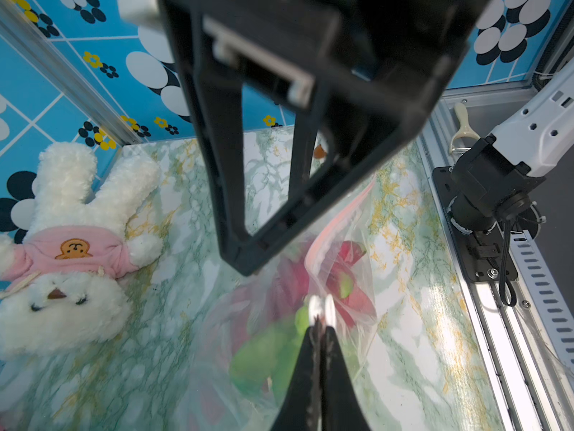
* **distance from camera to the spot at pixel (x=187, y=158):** 58.3 centimetres
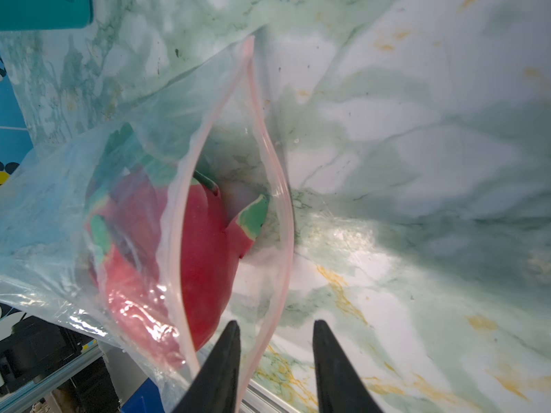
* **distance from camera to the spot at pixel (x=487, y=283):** 10.2 centimetres
